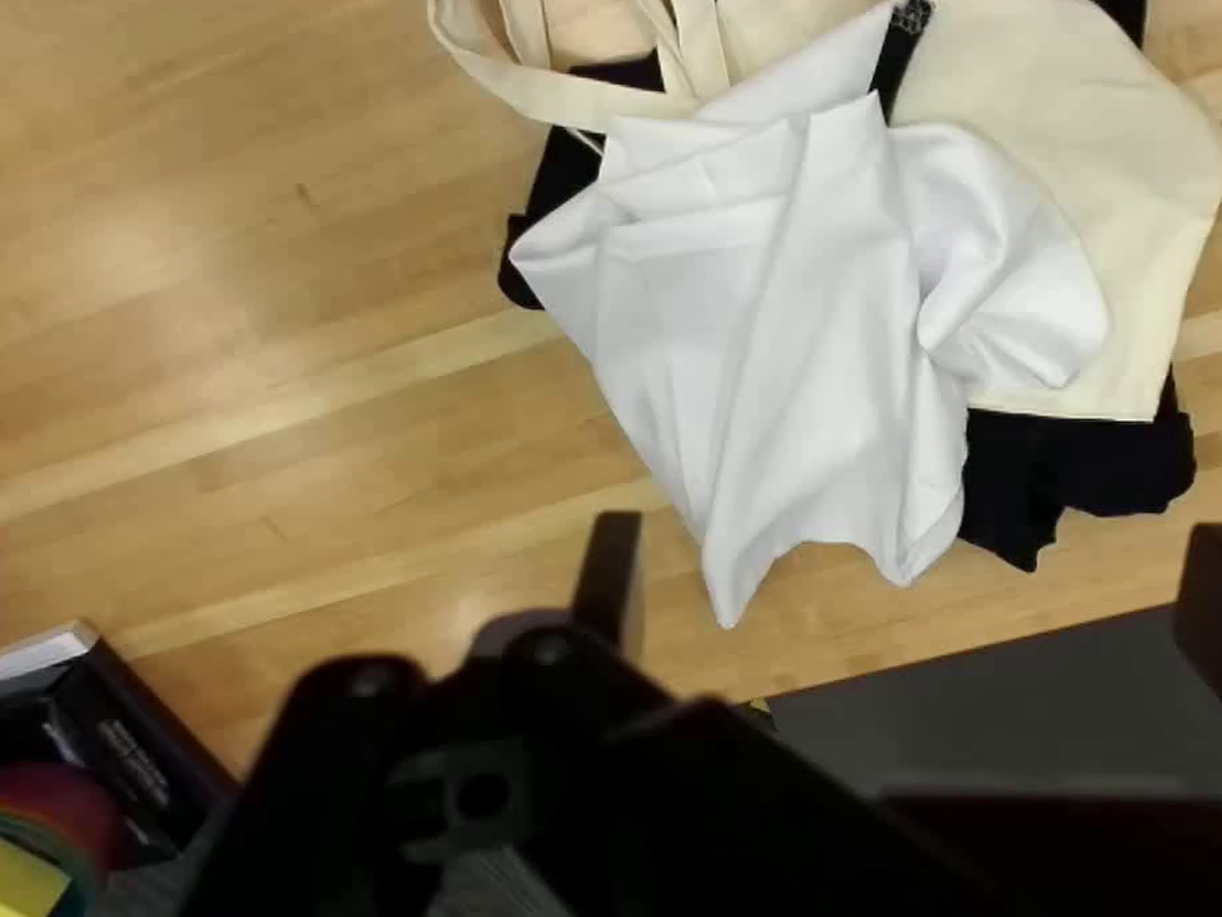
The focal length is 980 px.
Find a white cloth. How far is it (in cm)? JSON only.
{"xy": [806, 272], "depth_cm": 44.5}
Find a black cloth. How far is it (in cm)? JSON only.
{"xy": [1108, 469], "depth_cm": 55.2}
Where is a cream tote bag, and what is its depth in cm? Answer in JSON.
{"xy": [1032, 74], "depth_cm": 42.9}
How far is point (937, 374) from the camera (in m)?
0.474
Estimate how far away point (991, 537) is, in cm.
56.4
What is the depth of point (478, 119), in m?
0.512
